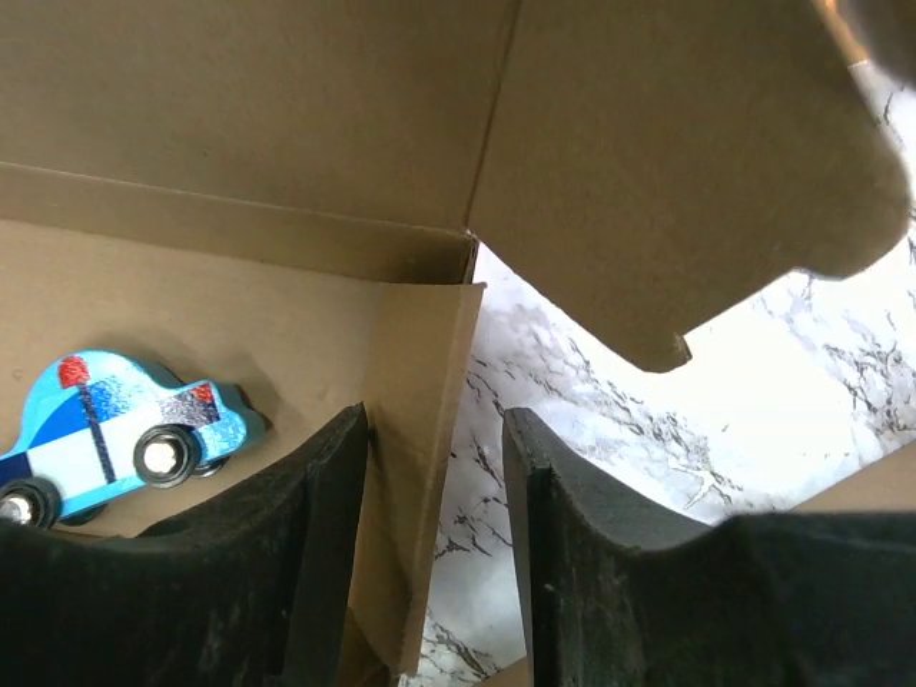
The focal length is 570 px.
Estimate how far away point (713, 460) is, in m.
0.173
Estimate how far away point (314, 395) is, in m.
0.169
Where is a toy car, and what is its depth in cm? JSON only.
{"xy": [112, 425], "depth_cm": 14.7}
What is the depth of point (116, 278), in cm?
16.6
